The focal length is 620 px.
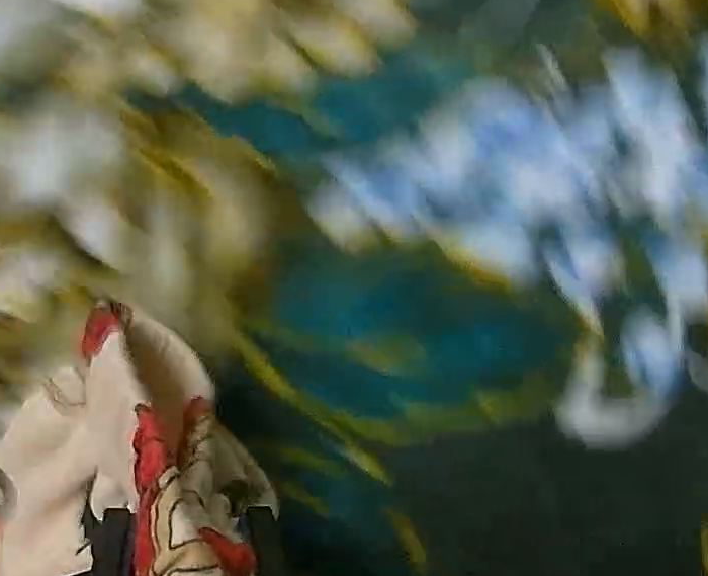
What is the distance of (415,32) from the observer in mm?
182

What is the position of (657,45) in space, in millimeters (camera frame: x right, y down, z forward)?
(91, -69, 154)

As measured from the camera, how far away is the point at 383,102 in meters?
0.181

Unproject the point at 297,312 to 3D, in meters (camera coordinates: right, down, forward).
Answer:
(-0.015, 0.007, 0.172)

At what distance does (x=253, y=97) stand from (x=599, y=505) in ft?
0.510

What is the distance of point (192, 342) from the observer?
0.181 meters

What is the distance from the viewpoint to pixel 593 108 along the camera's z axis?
158 millimetres

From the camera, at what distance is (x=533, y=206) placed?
0.158 m

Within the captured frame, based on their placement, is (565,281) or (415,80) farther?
(415,80)

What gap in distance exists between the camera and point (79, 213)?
0.686 feet

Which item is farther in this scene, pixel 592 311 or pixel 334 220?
pixel 334 220

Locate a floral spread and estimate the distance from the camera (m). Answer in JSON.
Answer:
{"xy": [487, 176], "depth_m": 0.164}

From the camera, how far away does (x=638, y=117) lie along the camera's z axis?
15.3cm

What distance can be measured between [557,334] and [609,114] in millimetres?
61

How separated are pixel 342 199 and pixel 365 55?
0.161 ft

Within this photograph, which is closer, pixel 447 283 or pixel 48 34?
pixel 447 283

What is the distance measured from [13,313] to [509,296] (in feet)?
0.572

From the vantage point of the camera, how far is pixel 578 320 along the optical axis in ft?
0.483
